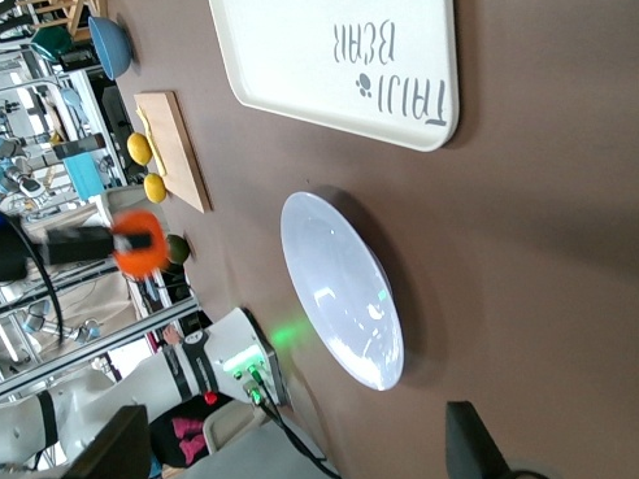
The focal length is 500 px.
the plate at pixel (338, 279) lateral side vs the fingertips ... right
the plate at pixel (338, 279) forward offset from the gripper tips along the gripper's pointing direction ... 39.9 cm
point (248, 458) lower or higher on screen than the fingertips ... lower
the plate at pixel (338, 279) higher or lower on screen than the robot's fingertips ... higher
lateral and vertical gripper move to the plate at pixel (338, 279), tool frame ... right by 2.2 cm; down by 4.6 cm
